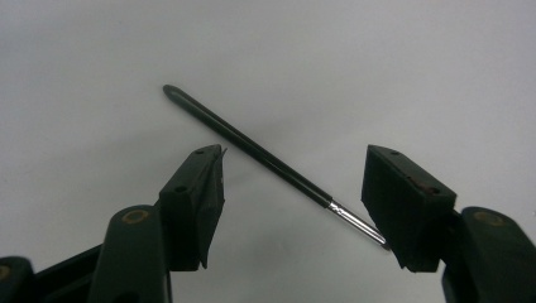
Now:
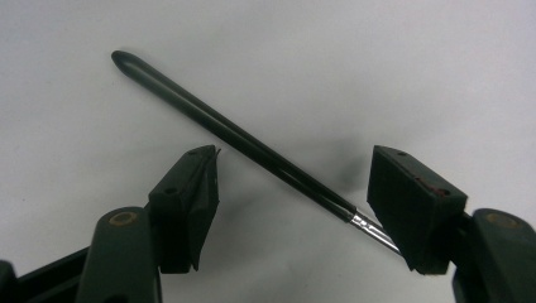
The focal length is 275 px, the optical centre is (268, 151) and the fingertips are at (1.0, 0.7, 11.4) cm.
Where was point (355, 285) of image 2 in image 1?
[335, 261]
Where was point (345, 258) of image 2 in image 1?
[326, 238]
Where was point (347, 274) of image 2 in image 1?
[327, 252]
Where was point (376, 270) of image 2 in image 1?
[349, 249]
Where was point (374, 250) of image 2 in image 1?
[346, 230]
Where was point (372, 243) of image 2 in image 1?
[345, 225]
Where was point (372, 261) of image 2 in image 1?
[346, 241]
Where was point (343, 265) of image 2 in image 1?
[324, 244]
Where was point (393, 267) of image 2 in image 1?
[364, 246]
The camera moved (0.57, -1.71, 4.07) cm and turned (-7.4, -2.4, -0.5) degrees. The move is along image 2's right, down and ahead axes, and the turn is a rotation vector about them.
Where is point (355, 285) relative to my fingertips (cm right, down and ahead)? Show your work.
Match in image 1: (335, 261)
Lens distortion: small
Corrected for the turn = (335, 261) rotated by (7.4, 2.4, 0.5) degrees = (343, 223)
Parallax in y = 223 − 285 = -62 px
Pixels from centre = 223 − 151 = 72 px
Depth = (focal length × move down − pixels from centre × move ahead) ÷ parallax = (275 × (-1.71) − 72 × 4.07) ÷ (-62) = (-470.25 − 293.04) ÷ (-62) = -763.29 ÷ (-62) = 12.3 cm
Right of the camera = (x − centre x) × depth ÷ focal length = (355 − 268) × 12.3 ÷ 275 = 3.9 cm
Down from the camera = (y − centre y) × depth ÷ focal length = (285 − 151) × 12.3 ÷ 275 = 6.0 cm
Offset = (right, down, depth) − fingertips = (3.9, 6.0, 12.3) − (1.0, 0.7, 11.4) = (2.9, 5.3, 0.9) cm
Between the fingers? no
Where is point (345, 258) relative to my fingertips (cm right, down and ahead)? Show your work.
Match in image 1: (326, 238)
Lens distortion: small
Corrected for the turn = (326, 238) rotated by (7.4, 2.4, 0.5) degrees = (336, 201)
Parallax in y = 201 − 258 = -57 px
Pixels from centre = 201 − 151 = 50 px
Depth = (focal length × move down − pixels from centre × move ahead) ÷ parallax = (275 × (-1.71) − 50 × 4.07) ÷ (-57) = (-470.25 − 203.5) ÷ (-57) = -673.75 ÷ (-57) = 11.8 cm
Right of the camera = (x − centre x) × depth ÷ focal length = (345 − 268) × 11.8 ÷ 275 = 3.3 cm
Down from the camera = (y − centre y) × depth ÷ focal length = (258 − 151) × 11.8 ÷ 275 = 4.6 cm
Offset = (right, down, depth) − fingertips = (3.3, 4.6, 11.8) − (1.0, 0.7, 11.4) = (2.3, 3.9, 0.4) cm
Between the fingers? no
